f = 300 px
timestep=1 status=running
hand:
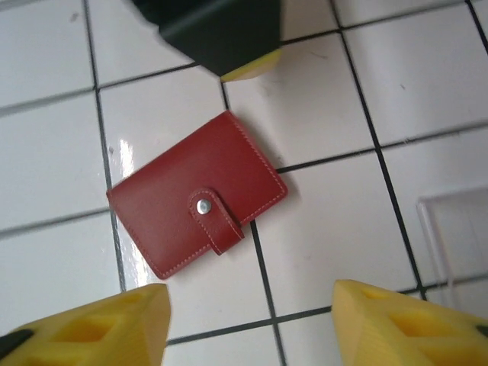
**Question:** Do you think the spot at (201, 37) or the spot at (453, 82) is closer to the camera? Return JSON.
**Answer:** {"value": "spot at (201, 37)"}

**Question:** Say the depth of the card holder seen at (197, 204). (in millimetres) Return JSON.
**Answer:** {"value_mm": 197}

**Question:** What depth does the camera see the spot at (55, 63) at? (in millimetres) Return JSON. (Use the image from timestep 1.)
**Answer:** {"value_mm": 249}

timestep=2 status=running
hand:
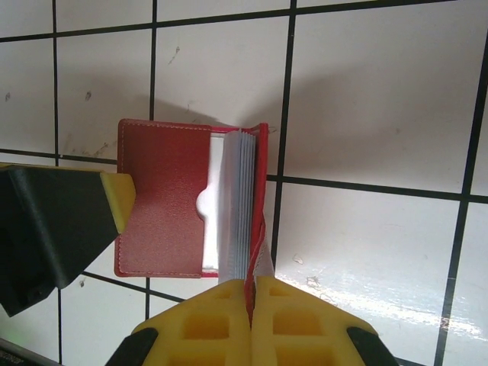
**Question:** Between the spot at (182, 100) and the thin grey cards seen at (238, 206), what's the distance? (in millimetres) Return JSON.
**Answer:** {"value_mm": 110}

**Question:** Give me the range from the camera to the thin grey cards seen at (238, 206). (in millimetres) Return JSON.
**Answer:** {"value_mm": 134}

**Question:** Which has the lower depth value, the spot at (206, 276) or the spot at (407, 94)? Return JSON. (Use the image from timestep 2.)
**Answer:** {"value": "spot at (407, 94)"}

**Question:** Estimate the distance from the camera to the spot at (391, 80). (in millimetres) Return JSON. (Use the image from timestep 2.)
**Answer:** {"value_mm": 163}

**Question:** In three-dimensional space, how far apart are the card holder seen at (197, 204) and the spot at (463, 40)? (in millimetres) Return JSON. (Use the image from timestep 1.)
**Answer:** {"value_mm": 233}

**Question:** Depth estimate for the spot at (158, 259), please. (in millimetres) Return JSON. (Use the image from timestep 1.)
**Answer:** {"value_mm": 198}

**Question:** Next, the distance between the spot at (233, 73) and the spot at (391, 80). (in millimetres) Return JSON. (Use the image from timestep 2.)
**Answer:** {"value_mm": 94}

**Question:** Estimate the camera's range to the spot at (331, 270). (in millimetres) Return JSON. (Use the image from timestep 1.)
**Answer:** {"value_mm": 205}

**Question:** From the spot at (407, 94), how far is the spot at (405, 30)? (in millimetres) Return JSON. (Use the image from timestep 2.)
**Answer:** {"value_mm": 33}

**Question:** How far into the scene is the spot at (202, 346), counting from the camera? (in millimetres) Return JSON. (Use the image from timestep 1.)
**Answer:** {"value_mm": 203}

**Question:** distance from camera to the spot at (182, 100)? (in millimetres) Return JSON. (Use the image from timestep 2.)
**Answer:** {"value_mm": 210}

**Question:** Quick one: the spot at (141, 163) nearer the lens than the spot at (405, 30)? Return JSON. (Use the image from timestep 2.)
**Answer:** {"value": false}

